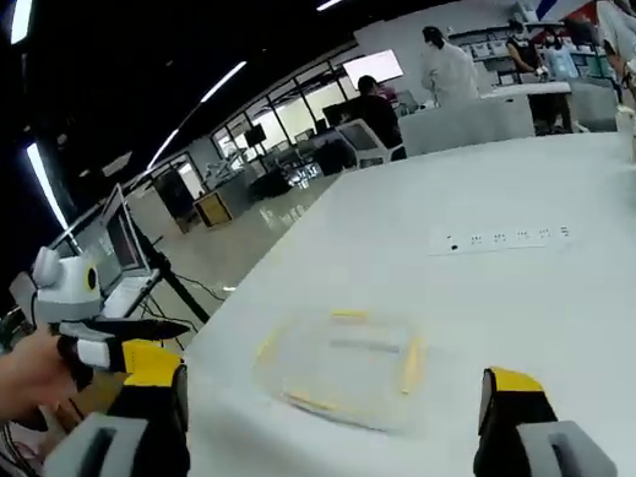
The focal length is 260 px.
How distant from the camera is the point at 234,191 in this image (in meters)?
5.055

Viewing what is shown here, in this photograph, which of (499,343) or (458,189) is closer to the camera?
(499,343)

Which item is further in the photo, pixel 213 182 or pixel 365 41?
pixel 213 182

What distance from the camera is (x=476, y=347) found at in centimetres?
23.2

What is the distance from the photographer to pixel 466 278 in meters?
0.325

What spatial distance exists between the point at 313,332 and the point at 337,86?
5.913 meters

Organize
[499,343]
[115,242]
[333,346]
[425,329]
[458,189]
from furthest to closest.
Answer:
1. [115,242]
2. [458,189]
3. [333,346]
4. [425,329]
5. [499,343]

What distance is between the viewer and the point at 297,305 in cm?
46.1

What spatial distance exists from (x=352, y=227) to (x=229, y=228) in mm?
4448

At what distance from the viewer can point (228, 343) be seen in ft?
1.469

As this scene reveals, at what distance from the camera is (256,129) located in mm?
4597

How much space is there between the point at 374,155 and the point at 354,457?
2.195 meters

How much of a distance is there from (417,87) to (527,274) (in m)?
4.584

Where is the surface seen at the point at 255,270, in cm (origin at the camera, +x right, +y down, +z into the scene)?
(-16.8, 8.5, 67.6)

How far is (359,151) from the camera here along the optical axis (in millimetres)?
2234

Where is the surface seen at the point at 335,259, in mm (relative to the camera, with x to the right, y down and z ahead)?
(36, 44, 543)

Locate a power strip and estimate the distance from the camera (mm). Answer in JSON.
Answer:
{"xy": [507, 238], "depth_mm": 341}

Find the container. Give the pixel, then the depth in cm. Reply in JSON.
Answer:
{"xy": [342, 367], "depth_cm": 30.2}

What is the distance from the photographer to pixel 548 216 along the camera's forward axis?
32.3 cm
